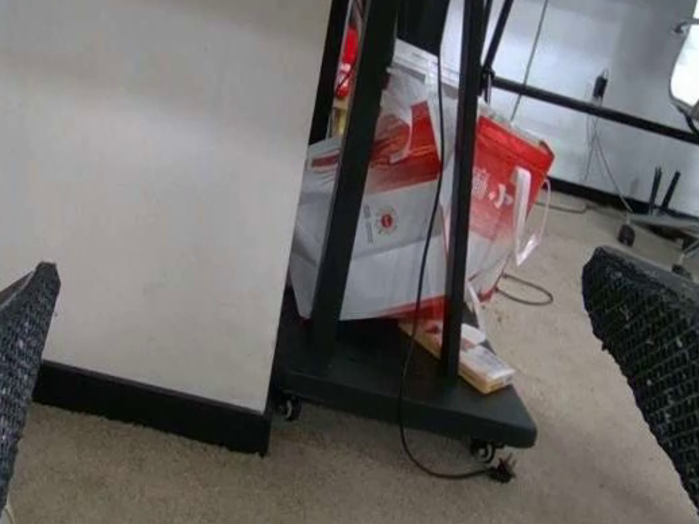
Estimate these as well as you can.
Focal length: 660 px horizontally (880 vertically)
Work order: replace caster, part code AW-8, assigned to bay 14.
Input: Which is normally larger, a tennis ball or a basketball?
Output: A basketball
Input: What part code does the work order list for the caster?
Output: AW-8
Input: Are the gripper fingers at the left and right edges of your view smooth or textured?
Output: Textured
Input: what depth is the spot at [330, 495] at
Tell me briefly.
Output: The depth is 89.2 cm.
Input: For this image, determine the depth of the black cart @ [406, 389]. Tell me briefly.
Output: 97.9 cm or so.
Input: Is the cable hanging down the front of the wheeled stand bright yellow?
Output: No, it's black.
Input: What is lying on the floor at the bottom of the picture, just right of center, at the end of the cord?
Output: A black power plug
